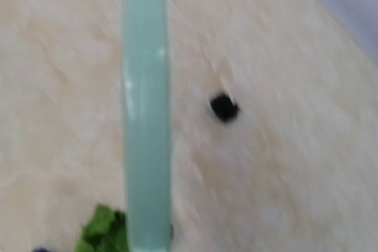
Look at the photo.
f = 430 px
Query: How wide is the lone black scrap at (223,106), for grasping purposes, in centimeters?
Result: 1.7
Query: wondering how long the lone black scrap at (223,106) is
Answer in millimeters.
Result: 25
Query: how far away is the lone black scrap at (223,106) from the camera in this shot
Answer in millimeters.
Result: 337
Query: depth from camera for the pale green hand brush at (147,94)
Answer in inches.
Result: 3.4
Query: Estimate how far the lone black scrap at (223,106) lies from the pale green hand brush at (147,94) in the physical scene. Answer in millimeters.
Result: 259
